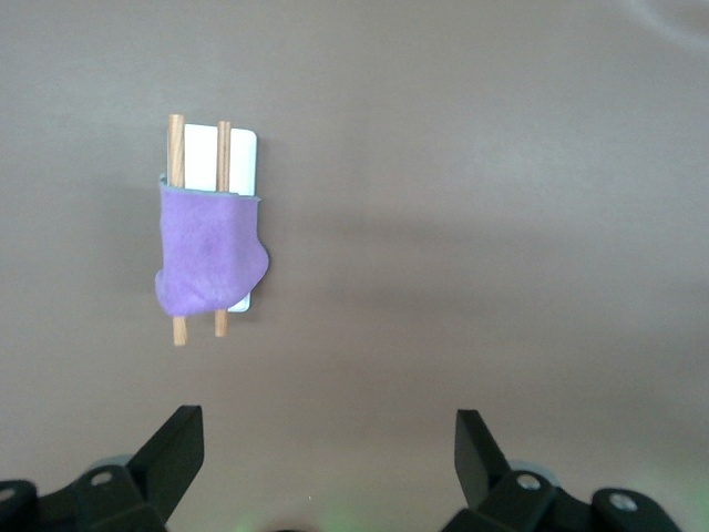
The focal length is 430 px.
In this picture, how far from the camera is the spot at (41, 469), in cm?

60.6 centimeters

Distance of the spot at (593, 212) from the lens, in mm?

648 millimeters

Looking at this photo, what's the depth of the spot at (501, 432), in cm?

71.3 centimeters

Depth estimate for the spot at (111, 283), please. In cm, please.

56.4 centimeters

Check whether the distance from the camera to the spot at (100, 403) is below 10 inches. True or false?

false

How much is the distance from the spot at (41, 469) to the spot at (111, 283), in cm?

29.6 centimeters

